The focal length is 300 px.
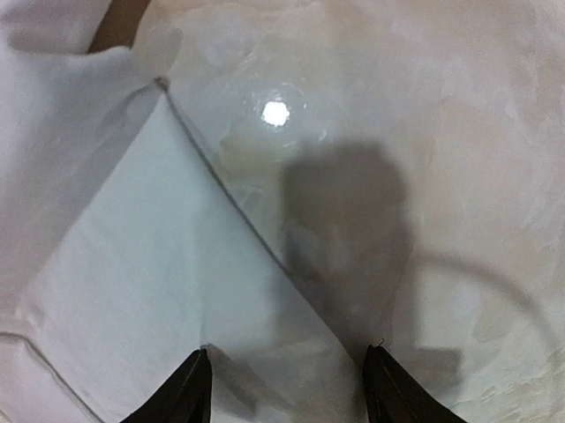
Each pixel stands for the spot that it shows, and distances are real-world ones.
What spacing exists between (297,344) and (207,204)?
0.176 ft

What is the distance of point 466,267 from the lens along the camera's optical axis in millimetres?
87

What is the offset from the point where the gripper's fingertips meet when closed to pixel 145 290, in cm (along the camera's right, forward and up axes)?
(-5.0, 0.3, 2.4)

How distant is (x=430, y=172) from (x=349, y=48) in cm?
4.4

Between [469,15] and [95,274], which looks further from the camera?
[95,274]

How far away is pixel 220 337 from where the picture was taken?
0.094m

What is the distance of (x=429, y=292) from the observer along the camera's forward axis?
0.291ft

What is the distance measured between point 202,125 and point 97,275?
0.224ft

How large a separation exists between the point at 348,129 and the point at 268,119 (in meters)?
0.023

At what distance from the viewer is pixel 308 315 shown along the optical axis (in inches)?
3.60

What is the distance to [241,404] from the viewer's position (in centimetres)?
9.8

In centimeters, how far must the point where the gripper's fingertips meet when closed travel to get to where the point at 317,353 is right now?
1.1

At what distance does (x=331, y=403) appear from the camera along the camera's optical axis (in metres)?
0.096

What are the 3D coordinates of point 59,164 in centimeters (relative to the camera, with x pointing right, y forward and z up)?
(-7.8, 8.4, 1.6)

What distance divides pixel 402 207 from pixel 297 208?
32mm

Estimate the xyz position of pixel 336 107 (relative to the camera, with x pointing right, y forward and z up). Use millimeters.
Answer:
(15, 82, 30)

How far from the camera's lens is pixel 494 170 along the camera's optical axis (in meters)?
0.081

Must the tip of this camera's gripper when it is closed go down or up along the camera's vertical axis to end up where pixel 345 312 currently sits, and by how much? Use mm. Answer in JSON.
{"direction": "up", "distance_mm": 20}

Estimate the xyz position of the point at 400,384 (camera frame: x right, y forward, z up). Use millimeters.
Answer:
(31, 66, -46)

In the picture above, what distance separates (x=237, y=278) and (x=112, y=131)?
0.064 m

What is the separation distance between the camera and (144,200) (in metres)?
0.091

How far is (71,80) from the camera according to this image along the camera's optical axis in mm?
77

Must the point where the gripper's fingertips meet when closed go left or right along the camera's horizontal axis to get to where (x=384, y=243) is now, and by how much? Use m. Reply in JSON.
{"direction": "right", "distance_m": 0.029}
